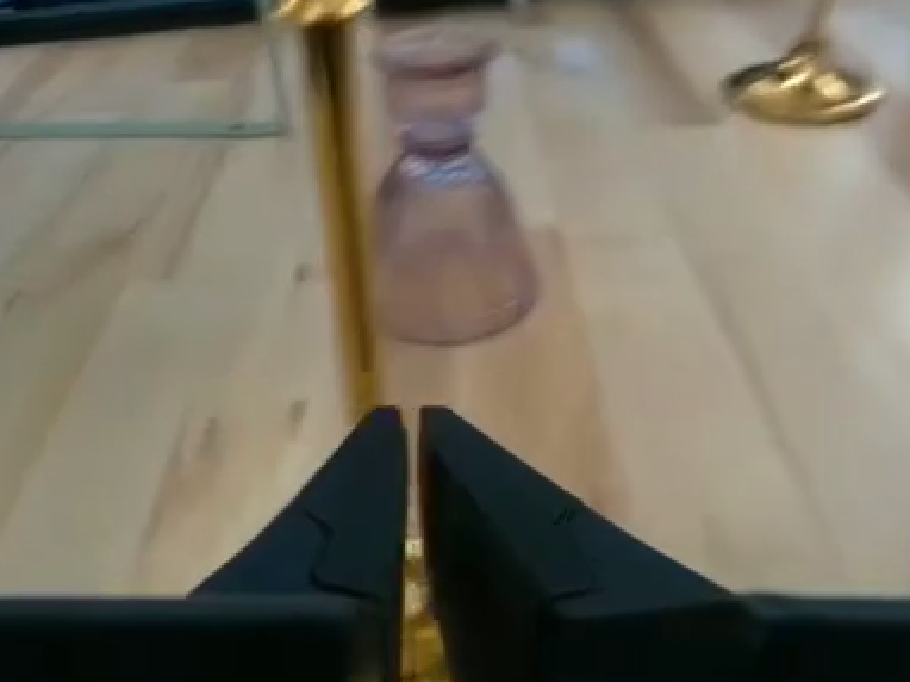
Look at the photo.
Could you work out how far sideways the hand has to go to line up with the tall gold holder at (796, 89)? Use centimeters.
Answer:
21 cm to the right
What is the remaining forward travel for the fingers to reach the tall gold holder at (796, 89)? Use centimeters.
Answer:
Around 29 cm
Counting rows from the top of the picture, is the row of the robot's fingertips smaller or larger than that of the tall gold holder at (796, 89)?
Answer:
Larger
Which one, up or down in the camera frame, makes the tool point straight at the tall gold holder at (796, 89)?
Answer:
Up
